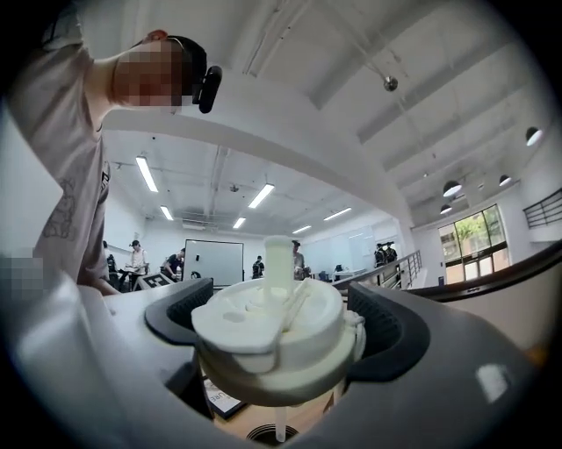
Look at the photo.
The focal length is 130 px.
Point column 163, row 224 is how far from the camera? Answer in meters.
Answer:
4.49 metres
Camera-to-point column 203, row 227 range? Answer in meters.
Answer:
5.19 metres
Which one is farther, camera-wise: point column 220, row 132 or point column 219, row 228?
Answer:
Point column 219, row 228
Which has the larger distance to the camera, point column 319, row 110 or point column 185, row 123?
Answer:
Point column 319, row 110
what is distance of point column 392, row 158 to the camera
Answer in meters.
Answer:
2.97 metres
